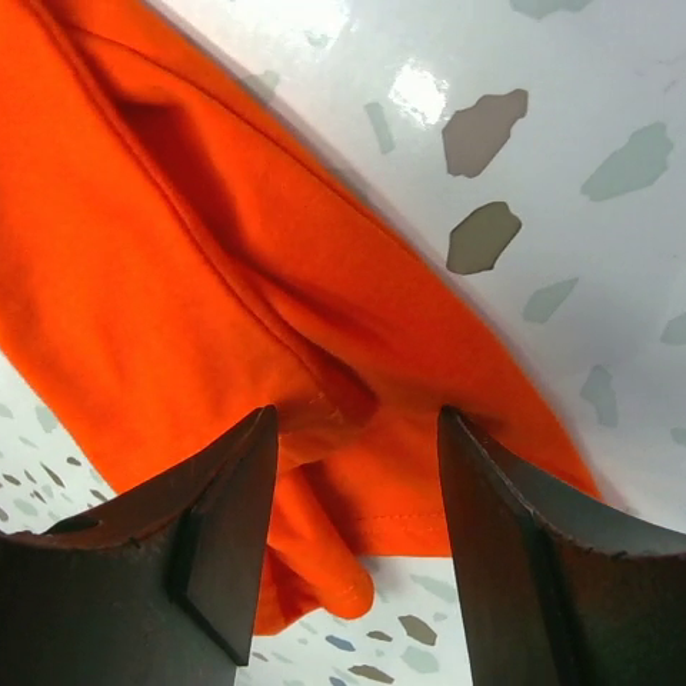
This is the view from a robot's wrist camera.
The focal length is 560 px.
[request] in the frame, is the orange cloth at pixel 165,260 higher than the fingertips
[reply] yes
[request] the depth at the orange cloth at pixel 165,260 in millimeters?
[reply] 138 millimetres
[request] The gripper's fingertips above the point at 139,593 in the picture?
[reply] yes
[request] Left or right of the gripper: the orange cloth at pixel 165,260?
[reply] left
